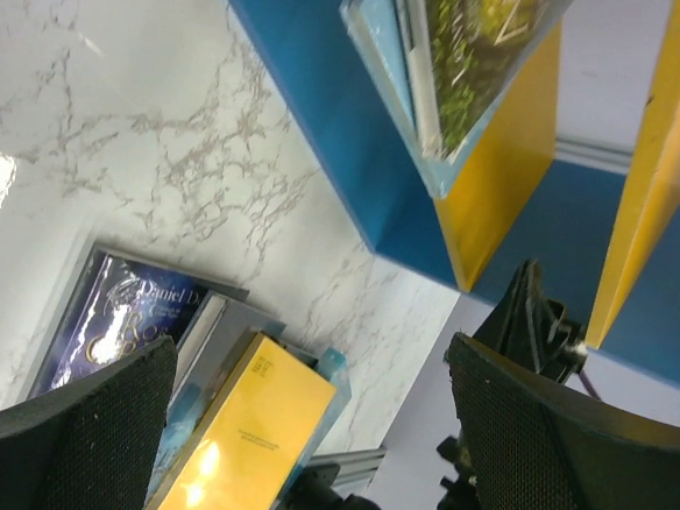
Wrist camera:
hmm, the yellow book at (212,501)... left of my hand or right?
left
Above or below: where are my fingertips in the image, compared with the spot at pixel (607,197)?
below
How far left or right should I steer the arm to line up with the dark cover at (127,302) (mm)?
134 mm left
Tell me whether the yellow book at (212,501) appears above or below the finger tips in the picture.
below
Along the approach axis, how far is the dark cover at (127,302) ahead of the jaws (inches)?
4.7 in
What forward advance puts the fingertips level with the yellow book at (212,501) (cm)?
3.1 cm
